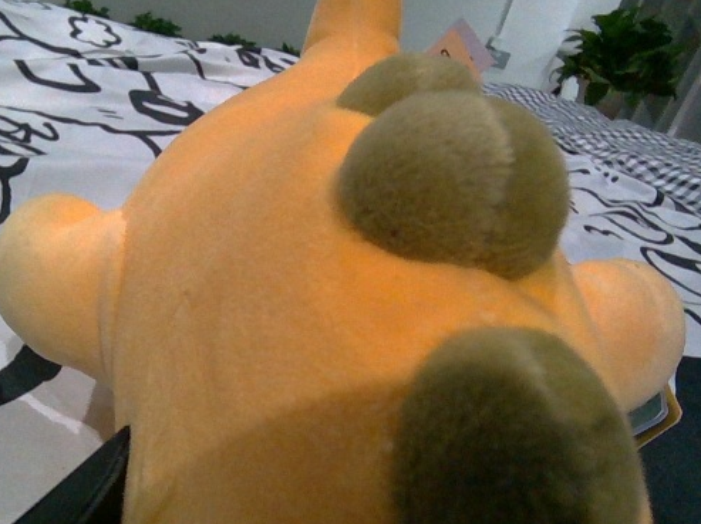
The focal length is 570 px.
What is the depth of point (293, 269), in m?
0.069
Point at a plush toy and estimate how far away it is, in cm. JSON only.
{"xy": [307, 402], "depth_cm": 6.3}
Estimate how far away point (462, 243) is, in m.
0.063
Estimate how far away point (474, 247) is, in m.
0.064
